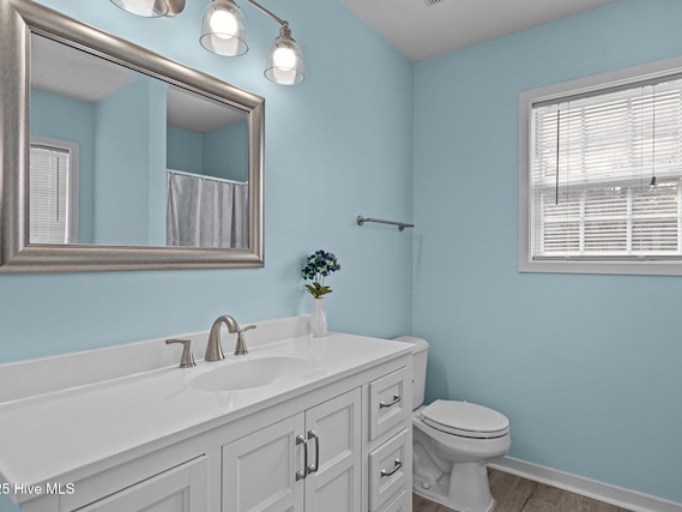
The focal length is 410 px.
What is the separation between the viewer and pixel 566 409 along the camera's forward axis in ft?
7.24

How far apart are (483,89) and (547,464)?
2.21 meters

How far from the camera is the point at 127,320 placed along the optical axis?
129 cm

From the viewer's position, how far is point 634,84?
2.06m

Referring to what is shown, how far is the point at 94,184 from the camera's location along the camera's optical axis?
122 cm

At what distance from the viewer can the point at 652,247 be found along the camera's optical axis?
2004 mm

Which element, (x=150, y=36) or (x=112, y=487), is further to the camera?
(x=150, y=36)

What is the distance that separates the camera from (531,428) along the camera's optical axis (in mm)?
2310

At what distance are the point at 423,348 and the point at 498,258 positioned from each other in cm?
70

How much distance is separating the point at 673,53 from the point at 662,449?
6.27 feet

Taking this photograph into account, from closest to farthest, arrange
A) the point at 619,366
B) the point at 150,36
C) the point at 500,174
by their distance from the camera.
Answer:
the point at 150,36
the point at 619,366
the point at 500,174

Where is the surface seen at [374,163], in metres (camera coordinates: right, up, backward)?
(0.20, 0.54, -2.41)

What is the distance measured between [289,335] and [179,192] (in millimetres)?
752

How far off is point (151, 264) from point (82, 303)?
0.76ft

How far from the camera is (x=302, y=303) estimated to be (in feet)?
6.30

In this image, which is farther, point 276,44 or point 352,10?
point 352,10

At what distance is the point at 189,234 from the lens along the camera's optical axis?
148 centimetres

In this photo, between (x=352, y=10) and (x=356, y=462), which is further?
(x=352, y=10)

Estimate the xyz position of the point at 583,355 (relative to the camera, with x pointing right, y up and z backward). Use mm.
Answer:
(1290, -529, -2157)

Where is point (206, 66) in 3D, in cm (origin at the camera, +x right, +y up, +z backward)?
(-49, 70, -152)

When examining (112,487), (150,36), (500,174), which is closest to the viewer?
(112,487)

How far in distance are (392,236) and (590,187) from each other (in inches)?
44.2

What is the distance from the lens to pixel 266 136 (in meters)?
1.74
